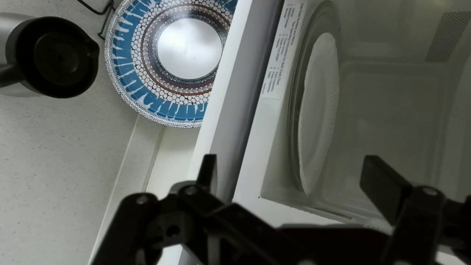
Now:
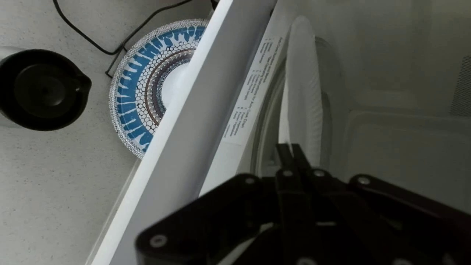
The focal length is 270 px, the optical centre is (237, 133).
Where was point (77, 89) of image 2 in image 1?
[88, 54]
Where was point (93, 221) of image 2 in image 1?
[105, 179]
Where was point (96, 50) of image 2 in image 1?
[85, 10]
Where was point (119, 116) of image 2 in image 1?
[118, 78]
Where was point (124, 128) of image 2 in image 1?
[126, 90]
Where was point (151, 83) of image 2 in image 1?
[145, 43]
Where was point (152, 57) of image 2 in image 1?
[142, 15]
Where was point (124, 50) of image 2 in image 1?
[112, 9]
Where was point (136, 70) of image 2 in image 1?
[128, 30]
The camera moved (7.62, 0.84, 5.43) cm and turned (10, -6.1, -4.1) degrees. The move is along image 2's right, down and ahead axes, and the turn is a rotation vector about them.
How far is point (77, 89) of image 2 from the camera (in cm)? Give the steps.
In image 1: (88, 54)
Lens distortion: small
Without the rotation = (88, 54) rotated by (-10, 6.1, 4.1) degrees = (132, 97)
Shift in x = 132 − 77 = 55 px
Pixels from centre = 132 − 237 = -105 px
Depth = (focal length × move right − pixels from centre × move ahead) ÷ shift = (270 × 7.62 − (-105) × 5.43) ÷ 55 = (2057.4 − (-570.15)) ÷ 55 = 2627.55 ÷ 55 = 47.8 cm
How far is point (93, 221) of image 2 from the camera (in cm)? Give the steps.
In image 1: (105, 179)
Lens distortion: small
Without the rotation = (105, 179) rotated by (-10, 6.1, 4.1) degrees = (130, 217)
Shift in x = 130 − 93 = 37 px
Pixels from centre = 130 − 237 = -107 px
Depth = (focal length × move right − pixels from centre × move ahead) ÷ shift = (270 × 7.62 − (-107) × 5.43) ÷ 37 = (2057.4 − (-581.01)) ÷ 37 = 2638.41 ÷ 37 = 71.3 cm
